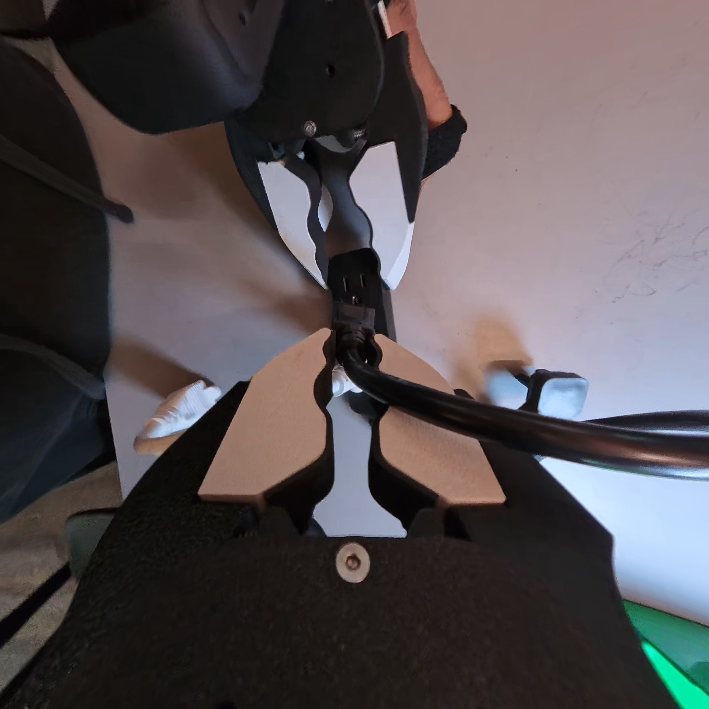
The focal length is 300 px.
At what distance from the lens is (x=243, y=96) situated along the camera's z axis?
6.9 centimetres

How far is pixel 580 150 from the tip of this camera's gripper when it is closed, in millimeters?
240

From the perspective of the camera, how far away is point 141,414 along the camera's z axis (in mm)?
246

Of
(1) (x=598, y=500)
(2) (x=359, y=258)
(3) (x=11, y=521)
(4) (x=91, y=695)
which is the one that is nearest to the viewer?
(4) (x=91, y=695)

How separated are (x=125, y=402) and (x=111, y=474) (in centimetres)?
109.6

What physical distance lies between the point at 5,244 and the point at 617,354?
0.430m

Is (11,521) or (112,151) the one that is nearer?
(112,151)

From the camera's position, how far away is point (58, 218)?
0.630 ft

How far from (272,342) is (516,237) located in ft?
0.692

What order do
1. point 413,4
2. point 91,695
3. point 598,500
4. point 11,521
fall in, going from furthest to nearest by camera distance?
point 11,521 > point 598,500 > point 413,4 > point 91,695

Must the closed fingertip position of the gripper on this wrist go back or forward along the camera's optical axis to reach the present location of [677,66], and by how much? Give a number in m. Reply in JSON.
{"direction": "forward", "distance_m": 0.075}

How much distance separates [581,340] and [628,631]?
0.835 ft

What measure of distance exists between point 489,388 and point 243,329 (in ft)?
0.684

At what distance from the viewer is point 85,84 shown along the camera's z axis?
0.066 m

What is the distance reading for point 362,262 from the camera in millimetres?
206

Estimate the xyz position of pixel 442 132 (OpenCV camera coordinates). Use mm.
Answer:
(45, -114, 152)

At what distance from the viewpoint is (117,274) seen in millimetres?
230

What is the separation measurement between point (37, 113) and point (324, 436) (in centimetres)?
27.6

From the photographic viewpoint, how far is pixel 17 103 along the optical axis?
175 millimetres

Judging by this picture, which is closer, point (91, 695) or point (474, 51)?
point (91, 695)

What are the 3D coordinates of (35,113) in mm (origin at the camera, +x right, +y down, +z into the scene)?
(-197, -149, 184)

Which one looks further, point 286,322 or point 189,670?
point 286,322

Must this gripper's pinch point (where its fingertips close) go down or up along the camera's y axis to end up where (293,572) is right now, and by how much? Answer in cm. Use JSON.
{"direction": "down", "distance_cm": 4.4}

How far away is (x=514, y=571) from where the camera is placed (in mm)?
48

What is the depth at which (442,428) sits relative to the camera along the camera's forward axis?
0.075 metres

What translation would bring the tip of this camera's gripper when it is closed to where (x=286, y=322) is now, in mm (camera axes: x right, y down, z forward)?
(-54, -17, 95)

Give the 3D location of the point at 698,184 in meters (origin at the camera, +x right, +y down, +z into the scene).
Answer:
(0.267, -0.132, 0.231)
